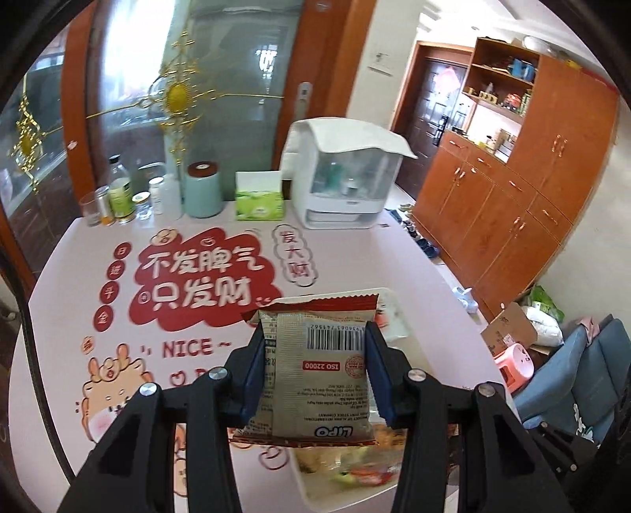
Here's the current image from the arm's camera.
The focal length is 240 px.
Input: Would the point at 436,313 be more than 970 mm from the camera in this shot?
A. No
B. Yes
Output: A
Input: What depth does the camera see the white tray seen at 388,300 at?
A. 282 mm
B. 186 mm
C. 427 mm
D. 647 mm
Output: C
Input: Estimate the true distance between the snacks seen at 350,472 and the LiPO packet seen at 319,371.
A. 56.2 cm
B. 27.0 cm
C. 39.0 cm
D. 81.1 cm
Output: B
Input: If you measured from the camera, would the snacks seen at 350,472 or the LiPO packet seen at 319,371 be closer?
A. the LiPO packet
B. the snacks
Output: A
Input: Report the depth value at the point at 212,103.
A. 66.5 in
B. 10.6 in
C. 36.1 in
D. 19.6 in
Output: D
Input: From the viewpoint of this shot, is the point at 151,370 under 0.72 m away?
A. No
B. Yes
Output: B
